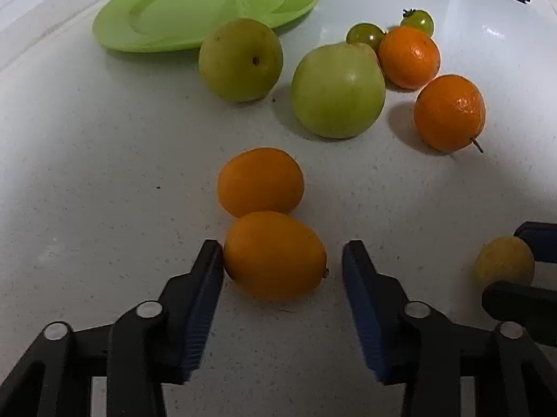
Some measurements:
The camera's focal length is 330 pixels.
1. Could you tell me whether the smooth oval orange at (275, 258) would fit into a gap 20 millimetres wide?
No
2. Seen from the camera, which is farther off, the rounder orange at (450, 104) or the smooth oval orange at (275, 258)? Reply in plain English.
I'd go with the rounder orange.
